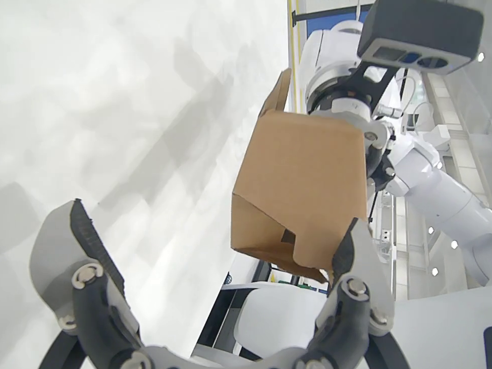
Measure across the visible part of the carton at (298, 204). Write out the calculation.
Real size: about 12.0 cm
Endpoints: (277, 264), (330, 117)
Size in the image = sqrt((330 - 277)^2 + (264 - 117)^2) = 156 px
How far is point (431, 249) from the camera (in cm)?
461.0
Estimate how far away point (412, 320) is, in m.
0.402
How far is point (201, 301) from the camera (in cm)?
36.4
